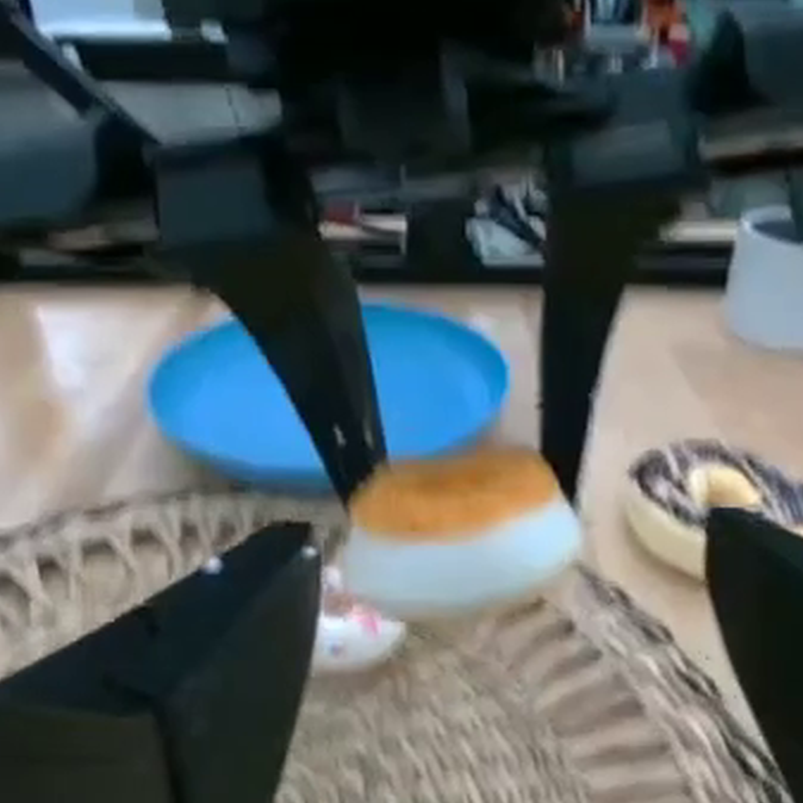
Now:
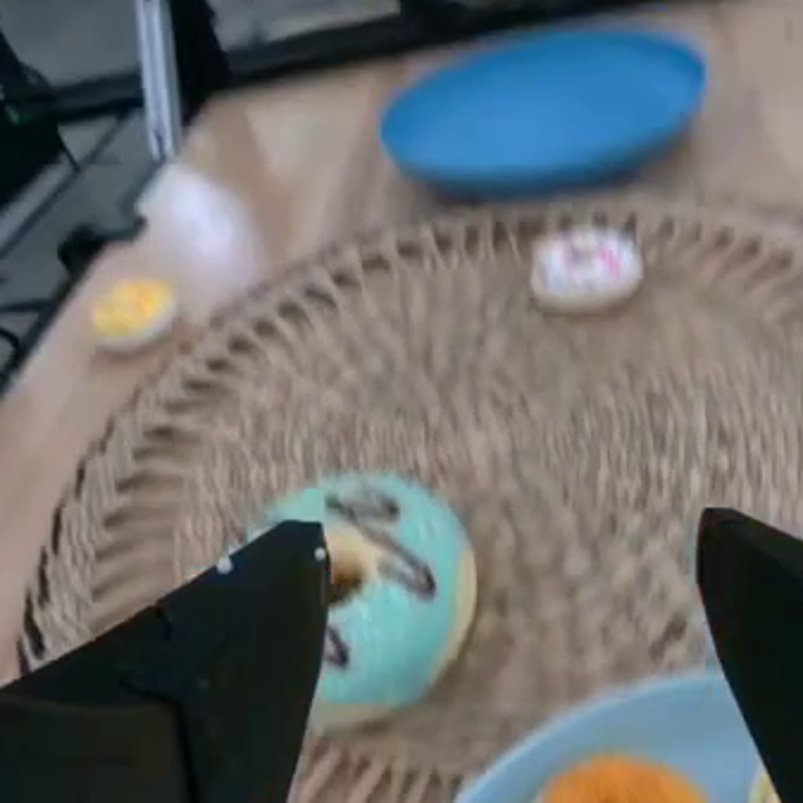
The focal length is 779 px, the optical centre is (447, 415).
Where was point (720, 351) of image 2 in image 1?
[479, 755]
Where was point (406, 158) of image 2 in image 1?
[166, 424]
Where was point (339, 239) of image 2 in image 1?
[68, 507]
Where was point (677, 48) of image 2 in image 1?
[489, 346]
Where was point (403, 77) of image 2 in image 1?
[203, 315]
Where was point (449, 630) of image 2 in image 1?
out of view
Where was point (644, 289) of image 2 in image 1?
[400, 652]
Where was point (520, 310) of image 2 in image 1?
hidden
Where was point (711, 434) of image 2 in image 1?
out of view
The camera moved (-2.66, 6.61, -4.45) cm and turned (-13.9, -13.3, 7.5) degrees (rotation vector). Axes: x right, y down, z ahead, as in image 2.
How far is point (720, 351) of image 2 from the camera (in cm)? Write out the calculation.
Same point in image 1: (479, 755)
Lens distortion: small
Without the rotation = (479, 755) rotated by (13.9, 13.3, -7.5) degrees = (688, 539)
Disparity in y = 539 - 351 = 188 px
Pixels from centre = 539 - 415 = 124 px
Depth = (focal length * move down - pixels from centre * move ahead) / disparity = (779 * 6.61 - 124 * (-4.45)) / 188 = (5149.19 - (-551.8)) / 188 = 5700.99 / 188 = 30.3 cm
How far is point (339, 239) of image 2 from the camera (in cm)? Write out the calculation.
Same point in image 1: (68, 507)
Lens distortion: small
Without the rotation = (68, 507) rotated by (13.9, 13.3, -7.5) degrees = (276, 351)
Disparity in y = 351 - 239 = 112 px
Pixels from centre = 351 - 415 = -64 px
Depth = (focal length * move down - pixels from centre * move ahead) / disparity = (779 * 6.61 - (-64) * (-4.45)) / 112 = (5149.19 - 284.8) / 112 = 4864.39 / 112 = 43.4 cm
